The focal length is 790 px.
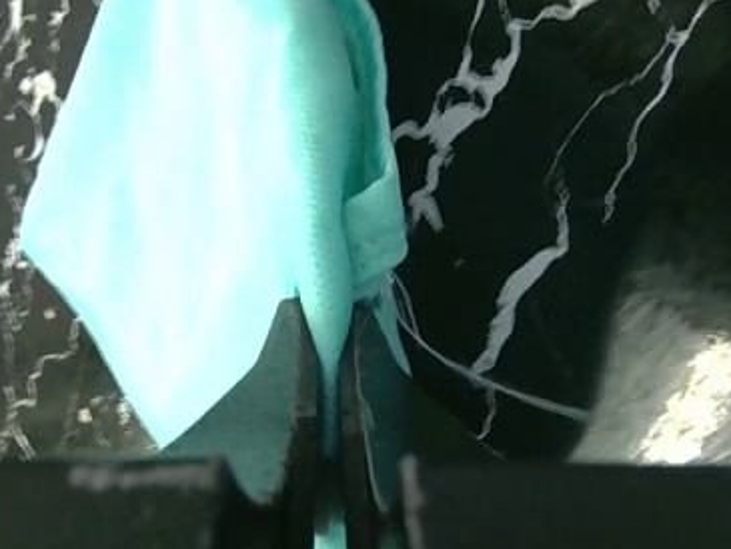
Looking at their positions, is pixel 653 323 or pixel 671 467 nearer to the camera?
pixel 671 467

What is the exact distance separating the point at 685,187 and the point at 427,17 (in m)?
0.085

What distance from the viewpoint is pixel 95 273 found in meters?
0.253

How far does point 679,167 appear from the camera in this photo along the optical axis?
0.193m

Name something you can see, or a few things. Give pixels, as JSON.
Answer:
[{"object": "mint-teal t-shirt", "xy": [223, 227]}]

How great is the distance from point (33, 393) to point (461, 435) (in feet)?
1.120

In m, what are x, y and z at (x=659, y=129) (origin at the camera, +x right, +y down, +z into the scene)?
(0.073, -0.036, 0.194)

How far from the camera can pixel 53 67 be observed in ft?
1.057

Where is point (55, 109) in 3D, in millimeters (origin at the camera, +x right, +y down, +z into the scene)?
(-133, -71, 326)

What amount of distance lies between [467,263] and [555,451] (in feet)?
0.192

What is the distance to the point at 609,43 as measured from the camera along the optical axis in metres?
0.196

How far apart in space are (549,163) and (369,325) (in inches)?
4.08

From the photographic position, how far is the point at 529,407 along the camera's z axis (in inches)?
9.05

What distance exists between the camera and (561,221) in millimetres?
213

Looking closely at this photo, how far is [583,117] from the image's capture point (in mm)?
204

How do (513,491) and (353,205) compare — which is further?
(353,205)

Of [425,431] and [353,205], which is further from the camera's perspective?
[353,205]

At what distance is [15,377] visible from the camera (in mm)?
384
